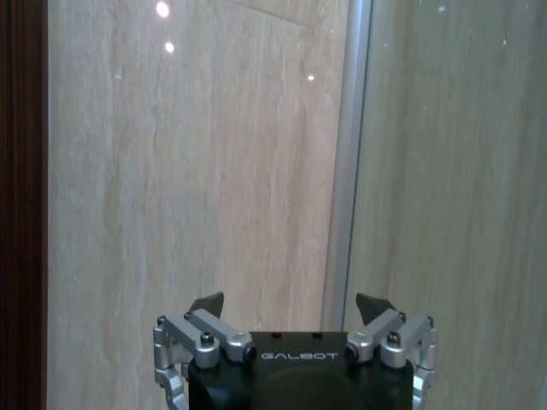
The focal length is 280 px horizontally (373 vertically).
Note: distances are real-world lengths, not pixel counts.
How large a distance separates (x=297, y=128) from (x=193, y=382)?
479 millimetres

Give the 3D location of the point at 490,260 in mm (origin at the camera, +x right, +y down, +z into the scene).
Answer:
(622, 114, 790)

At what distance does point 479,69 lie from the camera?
0.71m

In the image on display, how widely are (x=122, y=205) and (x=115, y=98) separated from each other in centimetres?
13.2

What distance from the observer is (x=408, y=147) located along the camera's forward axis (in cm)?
64.6

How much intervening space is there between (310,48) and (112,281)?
492mm

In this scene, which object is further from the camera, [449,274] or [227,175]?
[449,274]

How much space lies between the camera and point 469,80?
70.0cm

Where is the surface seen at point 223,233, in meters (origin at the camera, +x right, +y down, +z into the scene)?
(-0.102, 0.036, 0.525)

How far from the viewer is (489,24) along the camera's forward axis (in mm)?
708

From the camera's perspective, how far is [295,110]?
54.9cm

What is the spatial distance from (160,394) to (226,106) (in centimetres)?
40.5

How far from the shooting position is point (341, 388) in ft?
0.36

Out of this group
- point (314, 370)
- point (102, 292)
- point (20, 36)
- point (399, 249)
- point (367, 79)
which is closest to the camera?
point (314, 370)

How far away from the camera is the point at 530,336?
890mm

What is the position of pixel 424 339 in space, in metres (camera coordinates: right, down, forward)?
(0.080, 0.054, 0.148)

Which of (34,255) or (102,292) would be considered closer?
(34,255)

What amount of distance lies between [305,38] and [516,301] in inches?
35.18

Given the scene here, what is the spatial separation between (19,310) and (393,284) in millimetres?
725

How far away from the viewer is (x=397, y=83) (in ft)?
2.01

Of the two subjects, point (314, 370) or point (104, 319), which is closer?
point (314, 370)

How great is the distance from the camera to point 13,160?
15.46 inches

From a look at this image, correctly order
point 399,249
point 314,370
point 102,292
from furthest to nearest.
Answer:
1. point 399,249
2. point 102,292
3. point 314,370
